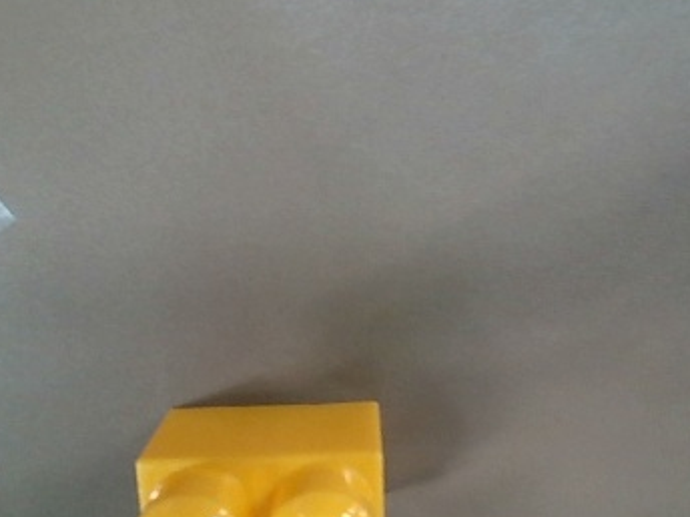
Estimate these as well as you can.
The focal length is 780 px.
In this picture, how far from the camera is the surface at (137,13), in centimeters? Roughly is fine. 21 cm
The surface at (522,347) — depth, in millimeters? 229 mm
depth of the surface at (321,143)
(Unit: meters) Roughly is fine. 0.22 m
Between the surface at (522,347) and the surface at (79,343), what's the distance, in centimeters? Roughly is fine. 13 cm
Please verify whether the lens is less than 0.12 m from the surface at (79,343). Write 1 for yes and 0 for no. 0
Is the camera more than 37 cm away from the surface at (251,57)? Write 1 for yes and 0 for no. 0
